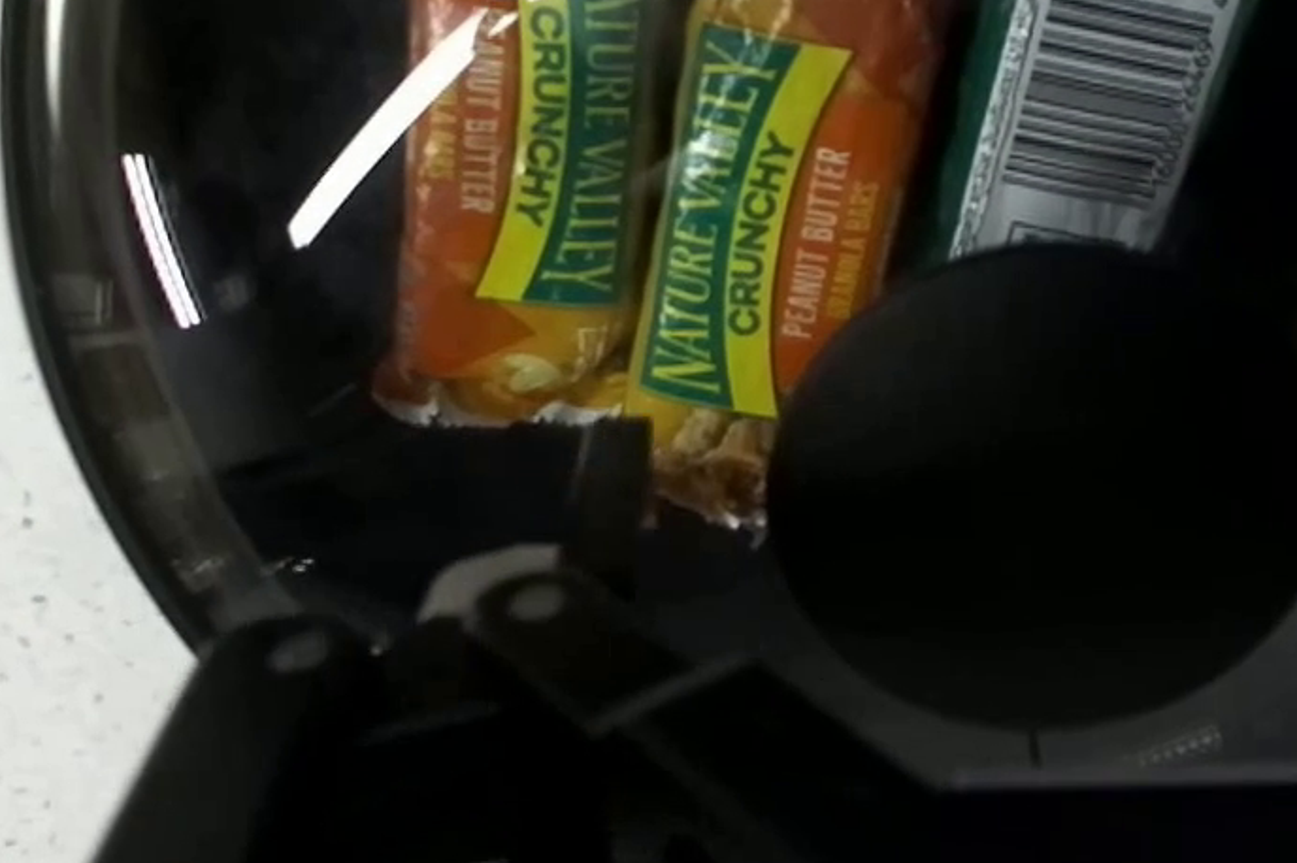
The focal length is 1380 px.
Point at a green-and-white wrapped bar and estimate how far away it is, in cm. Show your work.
Position in the image: (1113, 61)
Edge pixels: (975, 30), (1222, 84)
Size in the image = √((1222 − 975)² + (84 − 30)²) = 253 px
Actual size ≈ 3.7 cm
Distance from the camera = focal length × actual size ÷ size in the image = 1380 × 3.7 ÷ 253 = 20.2 cm
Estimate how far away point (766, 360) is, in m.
0.231
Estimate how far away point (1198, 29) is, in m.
0.199
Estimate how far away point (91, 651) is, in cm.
30.9
